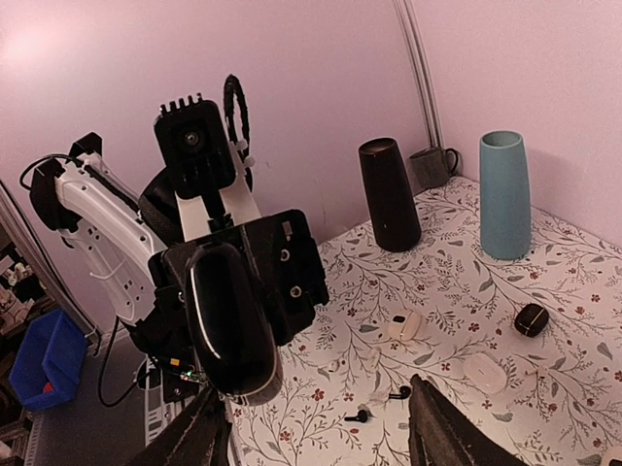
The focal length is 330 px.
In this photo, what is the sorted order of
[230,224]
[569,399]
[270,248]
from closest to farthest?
[270,248], [230,224], [569,399]

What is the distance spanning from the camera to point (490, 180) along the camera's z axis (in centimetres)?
46.0

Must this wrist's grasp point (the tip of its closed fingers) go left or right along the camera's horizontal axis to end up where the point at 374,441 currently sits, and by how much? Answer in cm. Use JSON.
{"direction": "right", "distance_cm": 7.6}

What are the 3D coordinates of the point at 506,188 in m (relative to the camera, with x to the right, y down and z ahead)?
(0.298, -0.065, 0.446)

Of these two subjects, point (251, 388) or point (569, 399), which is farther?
point (569, 399)

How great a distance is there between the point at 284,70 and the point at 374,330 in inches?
21.35

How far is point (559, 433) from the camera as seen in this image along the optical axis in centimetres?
25.9

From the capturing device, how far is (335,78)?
69.2cm

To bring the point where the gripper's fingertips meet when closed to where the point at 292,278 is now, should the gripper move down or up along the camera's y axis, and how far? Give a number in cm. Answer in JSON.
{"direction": "up", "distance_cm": 2.7}

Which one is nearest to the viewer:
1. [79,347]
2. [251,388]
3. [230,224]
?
[251,388]

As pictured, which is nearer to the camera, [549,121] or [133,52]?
[549,121]

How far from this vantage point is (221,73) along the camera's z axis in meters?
0.604

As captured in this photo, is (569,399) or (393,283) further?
(393,283)

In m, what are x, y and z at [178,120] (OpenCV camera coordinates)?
(-0.068, -0.056, 0.153)

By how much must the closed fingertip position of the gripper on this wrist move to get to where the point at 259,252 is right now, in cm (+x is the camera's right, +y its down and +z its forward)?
(-2.7, -4.2, 6.9)

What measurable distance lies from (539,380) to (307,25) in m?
0.761

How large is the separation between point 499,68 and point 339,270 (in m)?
0.523

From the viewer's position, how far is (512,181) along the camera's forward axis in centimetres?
43.7

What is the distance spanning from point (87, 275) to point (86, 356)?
0.710 ft

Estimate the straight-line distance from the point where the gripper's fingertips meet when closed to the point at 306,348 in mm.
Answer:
448

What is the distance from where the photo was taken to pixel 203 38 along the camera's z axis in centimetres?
56.1

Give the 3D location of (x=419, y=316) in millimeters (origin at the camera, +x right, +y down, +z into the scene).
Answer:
(165, 131, 481)

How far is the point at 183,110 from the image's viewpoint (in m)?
0.152

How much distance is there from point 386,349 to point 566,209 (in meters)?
0.452

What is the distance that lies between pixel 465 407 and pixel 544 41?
580 millimetres

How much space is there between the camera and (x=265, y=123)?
0.679 metres

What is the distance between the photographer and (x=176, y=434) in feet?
0.209
